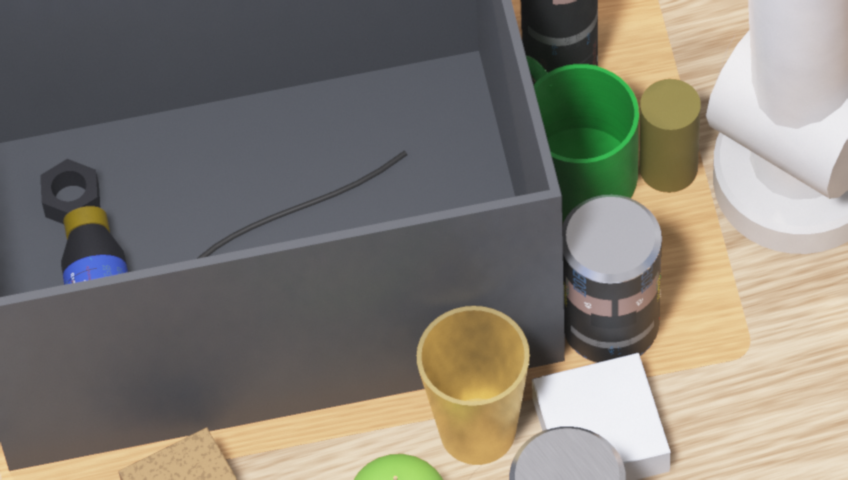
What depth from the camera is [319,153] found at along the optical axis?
2.706 m

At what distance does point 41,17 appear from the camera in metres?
2.599

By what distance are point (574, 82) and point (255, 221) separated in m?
0.240

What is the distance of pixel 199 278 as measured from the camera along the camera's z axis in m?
2.427

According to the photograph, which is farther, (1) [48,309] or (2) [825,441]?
(2) [825,441]

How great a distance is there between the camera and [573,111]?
268.7 cm

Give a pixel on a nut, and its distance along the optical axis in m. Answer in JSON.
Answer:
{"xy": [64, 179], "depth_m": 2.692}

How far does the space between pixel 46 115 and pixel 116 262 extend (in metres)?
0.139

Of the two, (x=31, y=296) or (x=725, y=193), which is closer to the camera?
(x=31, y=296)

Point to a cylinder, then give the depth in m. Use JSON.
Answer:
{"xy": [669, 135], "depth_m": 2.617}

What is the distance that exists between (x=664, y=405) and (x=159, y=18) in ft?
1.408

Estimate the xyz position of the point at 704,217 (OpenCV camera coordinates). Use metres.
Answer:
(0.193, -0.015, 2.672)

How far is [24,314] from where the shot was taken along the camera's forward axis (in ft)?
7.947

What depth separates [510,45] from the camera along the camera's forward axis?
250.5 centimetres

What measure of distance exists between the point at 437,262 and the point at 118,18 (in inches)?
12.11

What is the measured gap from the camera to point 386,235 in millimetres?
2428

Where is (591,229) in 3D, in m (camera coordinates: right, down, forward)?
(0.109, -0.007, 2.530)

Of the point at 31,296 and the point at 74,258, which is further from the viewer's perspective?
the point at 74,258

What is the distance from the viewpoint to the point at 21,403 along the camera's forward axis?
251.9 centimetres
